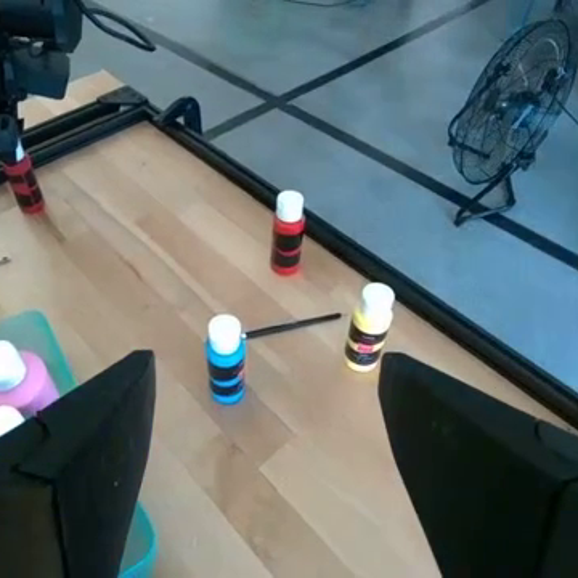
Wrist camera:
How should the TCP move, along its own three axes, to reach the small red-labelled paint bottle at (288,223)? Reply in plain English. Using the gripper's own axes, the move from the fingertips to the small red-labelled paint bottle at (288,223) is 0.055m to the right, 0.075m down and 0.435m forward.
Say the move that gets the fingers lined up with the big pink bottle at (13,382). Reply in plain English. Just 0.148m to the left and 0.123m down.
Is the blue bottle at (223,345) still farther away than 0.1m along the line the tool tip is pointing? yes
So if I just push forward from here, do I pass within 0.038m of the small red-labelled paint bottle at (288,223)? no
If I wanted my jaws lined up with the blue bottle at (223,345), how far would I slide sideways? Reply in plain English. 0.011m to the left to line up with the blue bottle at (223,345).
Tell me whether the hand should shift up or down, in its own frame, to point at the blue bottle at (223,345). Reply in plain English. To aim directly at the blue bottle at (223,345), the end effector must shift, in its own frame, down.
